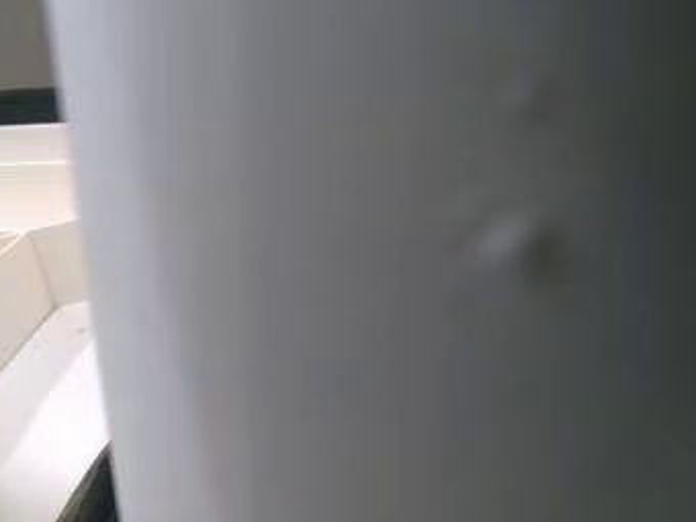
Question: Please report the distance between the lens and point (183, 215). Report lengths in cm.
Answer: ~6.3 centimetres

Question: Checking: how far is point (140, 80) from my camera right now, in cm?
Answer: ~6.5 centimetres

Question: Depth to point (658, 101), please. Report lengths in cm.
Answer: ~5.0 centimetres

